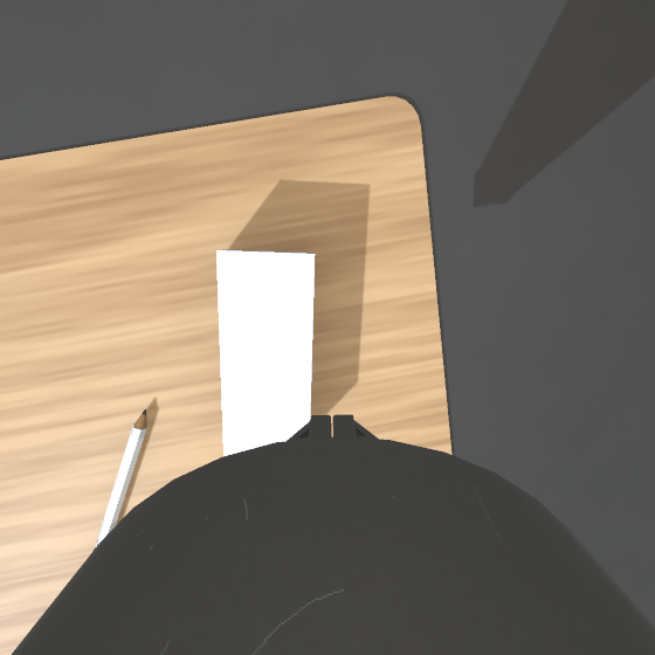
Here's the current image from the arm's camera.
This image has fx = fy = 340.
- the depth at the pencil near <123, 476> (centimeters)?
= 18.3
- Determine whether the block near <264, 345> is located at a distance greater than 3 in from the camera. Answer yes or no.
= Yes.
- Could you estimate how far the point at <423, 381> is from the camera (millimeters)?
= 190
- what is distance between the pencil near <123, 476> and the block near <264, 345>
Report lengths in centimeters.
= 11.1
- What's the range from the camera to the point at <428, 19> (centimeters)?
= 15.2
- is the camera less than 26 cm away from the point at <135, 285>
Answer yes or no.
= Yes.
